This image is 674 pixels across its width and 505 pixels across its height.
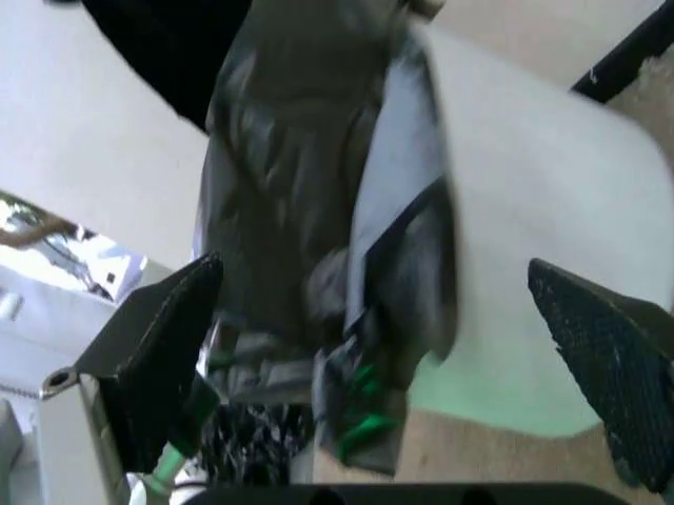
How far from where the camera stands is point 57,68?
19.60 inches

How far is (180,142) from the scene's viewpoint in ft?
1.91

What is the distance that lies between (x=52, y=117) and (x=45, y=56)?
9.3cm

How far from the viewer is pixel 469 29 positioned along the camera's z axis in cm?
44.0

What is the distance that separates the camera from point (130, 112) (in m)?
0.55

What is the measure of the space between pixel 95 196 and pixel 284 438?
2.085 ft

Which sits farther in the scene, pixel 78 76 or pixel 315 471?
pixel 315 471

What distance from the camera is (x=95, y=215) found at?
71.3 cm

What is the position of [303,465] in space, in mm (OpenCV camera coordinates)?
(-77, 420, 888)

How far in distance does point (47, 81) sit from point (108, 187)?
17.7 cm

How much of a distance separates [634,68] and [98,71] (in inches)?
29.54

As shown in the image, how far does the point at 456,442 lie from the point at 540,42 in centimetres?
44.7

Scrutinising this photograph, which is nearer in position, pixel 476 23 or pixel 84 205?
pixel 476 23

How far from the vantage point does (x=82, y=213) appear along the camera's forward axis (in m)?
0.71

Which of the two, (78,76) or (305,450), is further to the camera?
(305,450)

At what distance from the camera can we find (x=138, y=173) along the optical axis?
0.63 metres

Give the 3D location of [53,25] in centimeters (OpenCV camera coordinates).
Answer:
(-37.9, -23.0, 45.9)

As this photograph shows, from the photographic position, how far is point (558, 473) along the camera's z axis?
1.327ft

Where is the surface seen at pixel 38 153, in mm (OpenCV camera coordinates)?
(-526, -132, 603)

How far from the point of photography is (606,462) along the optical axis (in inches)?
14.68

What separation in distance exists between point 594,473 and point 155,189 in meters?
0.75
